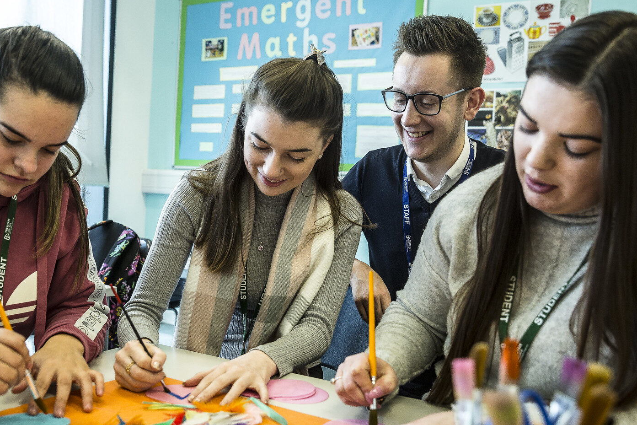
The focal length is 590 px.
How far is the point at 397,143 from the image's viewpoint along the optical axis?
3.26m

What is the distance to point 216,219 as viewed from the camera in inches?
61.6

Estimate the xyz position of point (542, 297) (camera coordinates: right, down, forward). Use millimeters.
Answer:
(398, 153, 1082)

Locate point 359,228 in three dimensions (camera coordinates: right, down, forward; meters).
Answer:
(0.12, 0.05, 1.74)

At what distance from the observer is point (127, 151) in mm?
3919

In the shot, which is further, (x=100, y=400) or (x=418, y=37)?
(x=418, y=37)

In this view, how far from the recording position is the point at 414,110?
1871mm

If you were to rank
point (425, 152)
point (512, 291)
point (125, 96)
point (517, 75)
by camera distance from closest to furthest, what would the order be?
point (512, 291), point (425, 152), point (517, 75), point (125, 96)

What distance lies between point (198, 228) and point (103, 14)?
8.56 ft

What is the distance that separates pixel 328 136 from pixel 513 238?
641mm

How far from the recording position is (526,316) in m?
1.08

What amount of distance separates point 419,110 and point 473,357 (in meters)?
1.47

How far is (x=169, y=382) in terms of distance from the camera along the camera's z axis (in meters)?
1.13

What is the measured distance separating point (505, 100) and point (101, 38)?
239cm

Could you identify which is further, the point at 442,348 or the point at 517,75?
the point at 517,75

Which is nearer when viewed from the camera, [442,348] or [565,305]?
[565,305]

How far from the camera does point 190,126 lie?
3.88 meters

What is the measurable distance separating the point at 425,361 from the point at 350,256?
1.74 feet

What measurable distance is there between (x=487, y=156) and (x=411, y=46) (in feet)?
1.47

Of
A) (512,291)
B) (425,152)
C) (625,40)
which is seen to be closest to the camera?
(625,40)

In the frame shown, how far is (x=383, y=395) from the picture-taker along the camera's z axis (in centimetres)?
104

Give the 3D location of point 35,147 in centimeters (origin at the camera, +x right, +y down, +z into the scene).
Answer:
(-54, -12, 110)

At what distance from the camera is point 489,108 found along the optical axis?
2996mm
